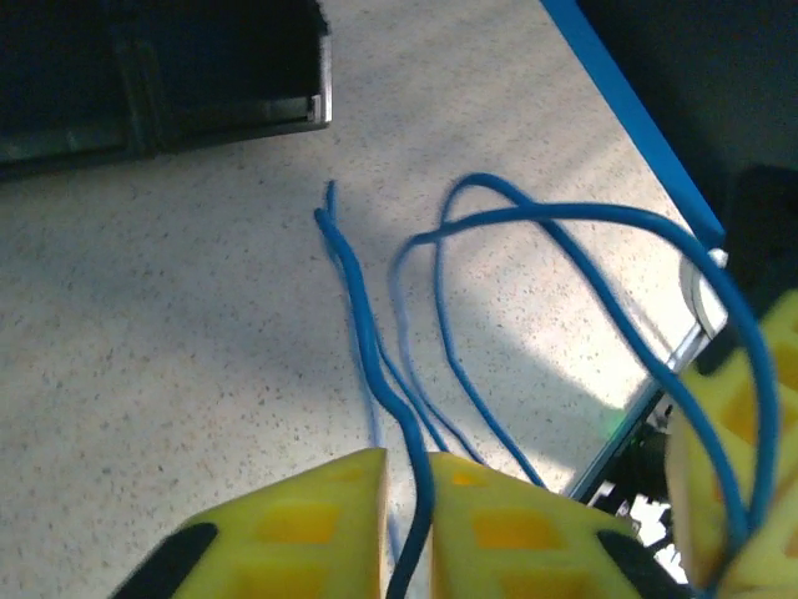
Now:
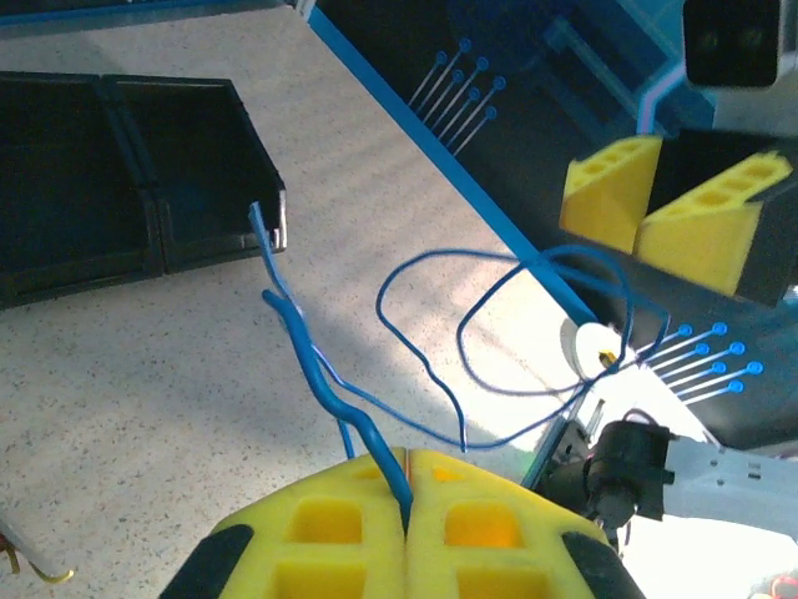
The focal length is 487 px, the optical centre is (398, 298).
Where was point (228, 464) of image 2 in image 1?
[240, 409]
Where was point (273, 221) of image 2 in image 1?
[313, 83]
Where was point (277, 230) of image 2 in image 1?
[317, 96]
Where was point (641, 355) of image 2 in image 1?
hidden
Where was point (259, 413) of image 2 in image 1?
[283, 346]
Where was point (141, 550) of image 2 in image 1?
[129, 508]
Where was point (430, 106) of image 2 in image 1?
out of view
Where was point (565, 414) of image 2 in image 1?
[671, 364]
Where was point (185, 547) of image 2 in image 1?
[183, 506]
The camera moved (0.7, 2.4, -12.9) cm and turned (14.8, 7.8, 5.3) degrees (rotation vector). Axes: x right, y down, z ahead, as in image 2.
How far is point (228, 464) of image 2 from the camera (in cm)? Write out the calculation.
In image 1: (240, 409)
Lens distortion: small
Without the rotation = (240, 409) rotated by (-14.8, -7.8, -5.3) degrees = (160, 585)
Disparity in y = 585 - 464 = 121 px
Pixels from centre = 585 - 298 = 287 px
Depth = (focal length · move down - pixels from centre · move ahead) / disparity = (487 · 2.4 - 287 · (-12.9)) / 121 = (1168.8 - (-3702.3)) / 121 = 4871.1 / 121 = 40.3 cm
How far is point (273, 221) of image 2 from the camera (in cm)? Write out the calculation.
In image 1: (313, 83)
Lens distortion: small
Without the rotation = (313, 83) rotated by (-14.8, -7.8, -5.3) degrees = (238, 227)
Disparity in x = 238 - 273 = -35 px
Pixels from centre = 238 - 398 = -160 px
Depth = (focal length · move right - pixels from centre · move ahead) / disparity = (487 · 0.7 - (-160) · (-12.9)) / (-35) = (340.9 - 2064) / (-35) = -1723.1 / (-35) = 49.2 cm
